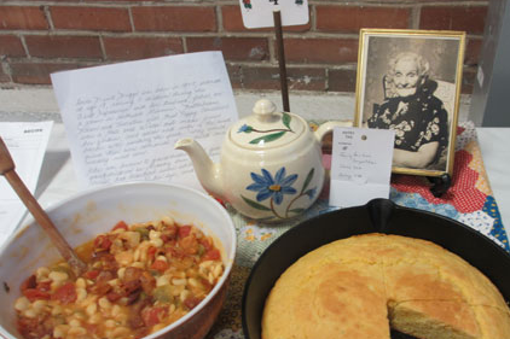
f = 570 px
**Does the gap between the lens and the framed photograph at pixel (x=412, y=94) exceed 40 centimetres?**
Yes.

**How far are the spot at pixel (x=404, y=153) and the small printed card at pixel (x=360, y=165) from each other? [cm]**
7.6 centimetres.

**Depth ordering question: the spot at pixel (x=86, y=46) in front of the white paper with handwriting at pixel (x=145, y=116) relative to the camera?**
No.

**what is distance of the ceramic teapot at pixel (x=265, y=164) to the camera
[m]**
0.655 metres.

